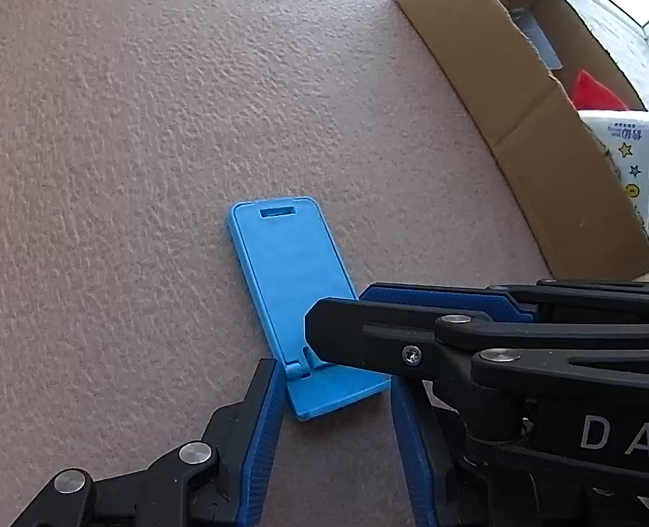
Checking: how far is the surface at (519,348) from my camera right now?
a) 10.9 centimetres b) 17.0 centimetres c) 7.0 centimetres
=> c
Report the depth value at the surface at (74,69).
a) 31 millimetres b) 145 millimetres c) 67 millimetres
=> b
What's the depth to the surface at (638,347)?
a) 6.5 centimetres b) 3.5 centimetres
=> a
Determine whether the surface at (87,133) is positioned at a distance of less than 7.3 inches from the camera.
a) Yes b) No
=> a
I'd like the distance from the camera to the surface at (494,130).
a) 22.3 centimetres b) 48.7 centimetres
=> a
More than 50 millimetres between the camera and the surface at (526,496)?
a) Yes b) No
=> a
